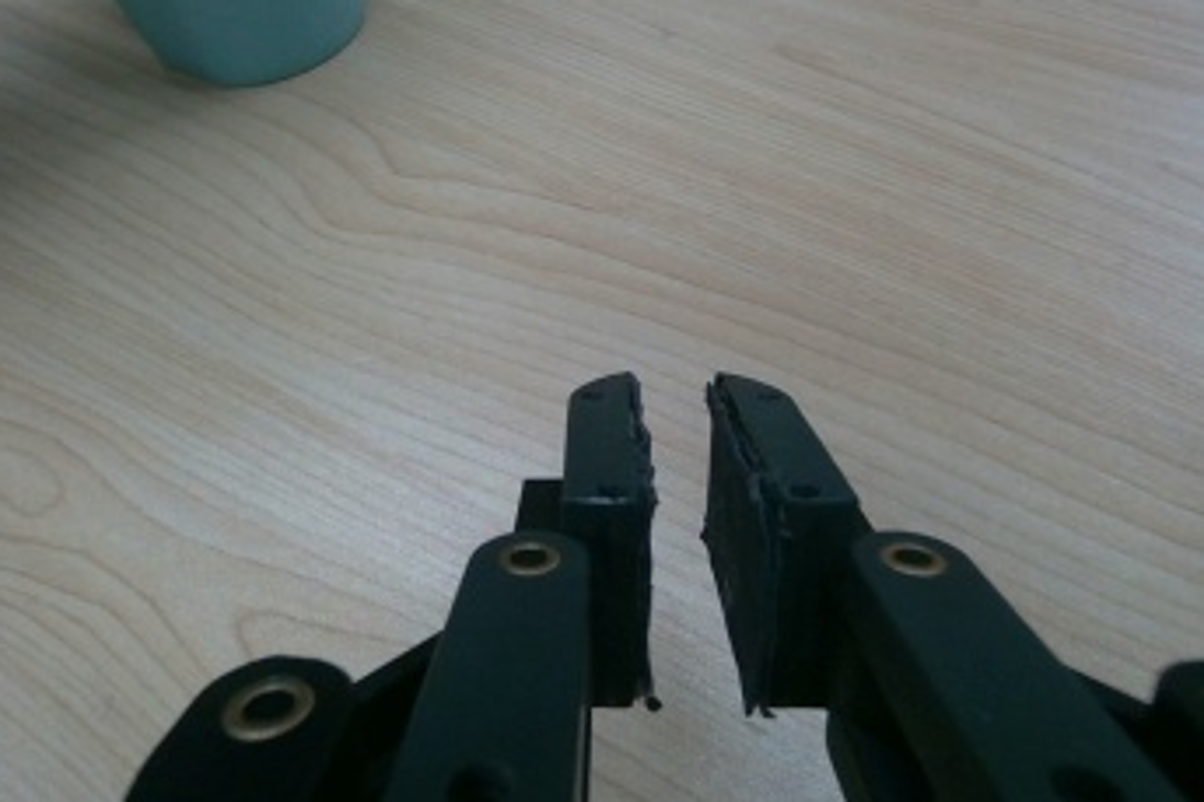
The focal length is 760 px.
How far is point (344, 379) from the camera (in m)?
0.18
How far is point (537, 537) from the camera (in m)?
0.07
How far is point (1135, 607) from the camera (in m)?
0.15
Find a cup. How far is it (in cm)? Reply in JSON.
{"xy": [239, 26], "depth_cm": 22.9}
